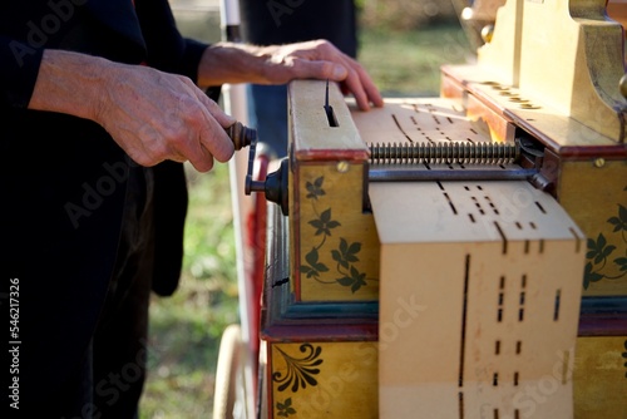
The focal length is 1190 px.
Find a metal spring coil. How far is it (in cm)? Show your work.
Location: (443, 153)
Opposite edges: (370, 153), (518, 153)
Apparent span = 518 − 370 = 148 px
Actual span ≈ 13.5 cm
Depth = focal length × actual span ÷ apparent span = 1190 × 13.5 ÷ 148 = 108.5 cm
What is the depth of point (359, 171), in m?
0.98
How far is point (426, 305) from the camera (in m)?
0.96
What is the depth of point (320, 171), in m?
0.98
